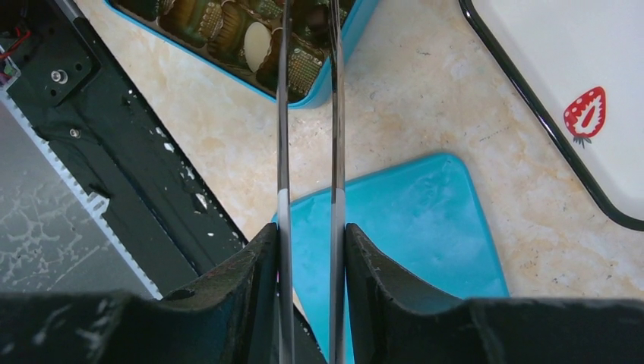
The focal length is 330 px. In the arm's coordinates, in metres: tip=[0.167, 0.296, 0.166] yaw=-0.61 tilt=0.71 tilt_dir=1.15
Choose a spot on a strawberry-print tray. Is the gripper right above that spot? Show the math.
Strawberry-print tray: pixel (564, 45)
Where the gripper would land: (342, 177)
Offset right in the picture ≈ 0.167 m
Offset up in the picture ≈ 0.108 m
Picture right, in the arm's axes = (cos(yaw), sin(yaw)) = (cos(-0.61), sin(-0.61)) = (0.820, -0.573)
Picture up, in the arm's axes = (-sin(yaw), cos(yaw)) = (0.573, 0.820)
Move = offset right × picture right + offset up × picture up = 0.167 × (0.820, -0.573) + 0.108 × (0.573, 0.820) = (0.199, -0.007) m
Target = tip + move = (0.167, 0.296) + (0.199, -0.007) = (0.366, 0.289) m
Length of the move = √(0.199² + (-0.007)²) = 0.199 m
Lined up (within 0.02 m)? 0.199 ≥ 0.02, so no
